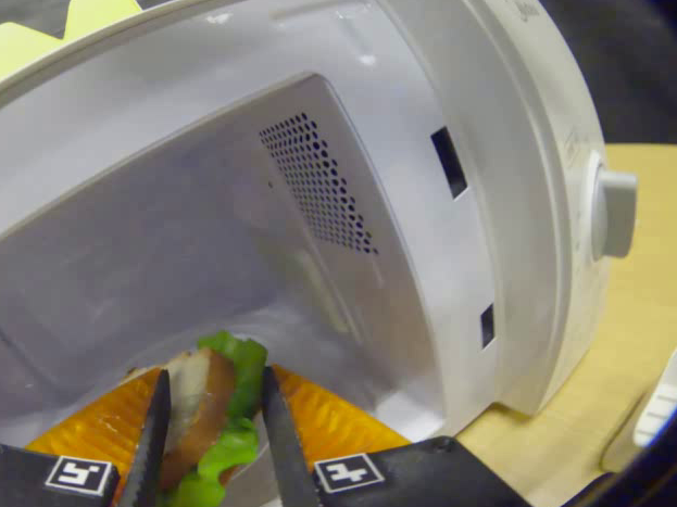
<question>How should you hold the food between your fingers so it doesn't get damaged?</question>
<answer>Gently, without squashing it</answer>
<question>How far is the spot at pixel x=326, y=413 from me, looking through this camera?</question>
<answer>about 103 mm</answer>
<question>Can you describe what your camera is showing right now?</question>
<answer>A gripper with orange and black fingers holds a sandwich with green lettuce at the opening of a white microwave on a light wooden surface.</answer>
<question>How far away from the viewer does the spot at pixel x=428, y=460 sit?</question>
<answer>about 70 mm</answer>
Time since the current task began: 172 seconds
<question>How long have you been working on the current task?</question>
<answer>172 seconds</answer>
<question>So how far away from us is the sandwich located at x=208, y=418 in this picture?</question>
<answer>about 102 mm</answer>
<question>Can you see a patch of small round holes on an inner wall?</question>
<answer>Yes, there is a patch of small round holes on the inner wall.</answer>
